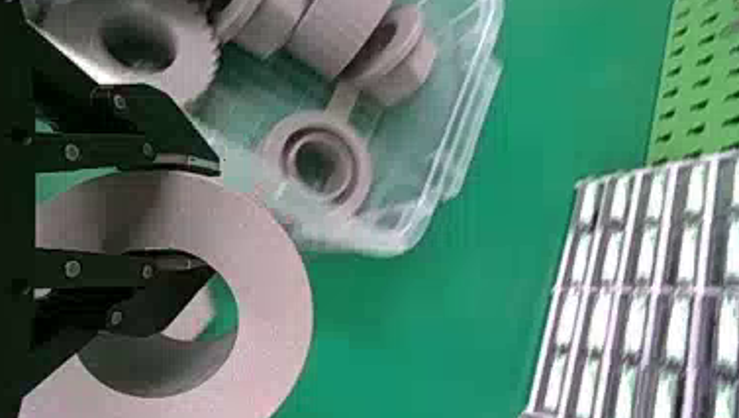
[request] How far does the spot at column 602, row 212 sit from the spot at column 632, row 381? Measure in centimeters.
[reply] It's about 21.6cm.
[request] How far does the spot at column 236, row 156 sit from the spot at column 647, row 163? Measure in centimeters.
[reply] It's about 71.6cm.
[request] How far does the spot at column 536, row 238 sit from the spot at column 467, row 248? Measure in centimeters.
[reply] It's about 12.1cm.
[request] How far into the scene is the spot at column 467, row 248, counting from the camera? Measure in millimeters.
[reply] Approximately 498mm.
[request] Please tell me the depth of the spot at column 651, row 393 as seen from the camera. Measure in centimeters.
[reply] The camera is 38.9cm from the spot at column 651, row 393.
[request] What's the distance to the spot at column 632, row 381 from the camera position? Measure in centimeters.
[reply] Its depth is about 41.1cm.
